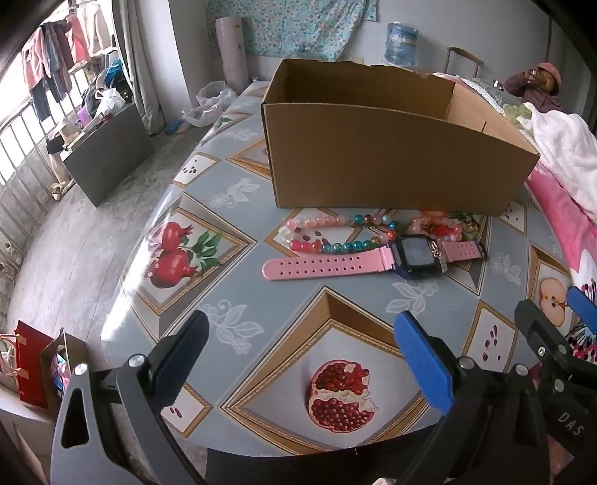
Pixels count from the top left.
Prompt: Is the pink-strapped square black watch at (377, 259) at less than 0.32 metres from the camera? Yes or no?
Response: yes

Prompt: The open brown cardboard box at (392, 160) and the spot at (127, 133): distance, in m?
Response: 1.469

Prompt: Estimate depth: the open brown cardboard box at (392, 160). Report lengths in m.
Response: 0.173

